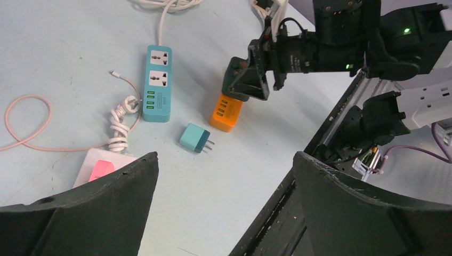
If the plug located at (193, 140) and the pink switch were both pushed rightward across the camera's view, which of the pink switch or the plug would be in the lead?
the plug

Which way should a virtual pan shift the view, left or right, so that the pink switch drifts toward the edge?
right

From the camera's view, which side of the plug, left or right, is farther from the gripper?
left

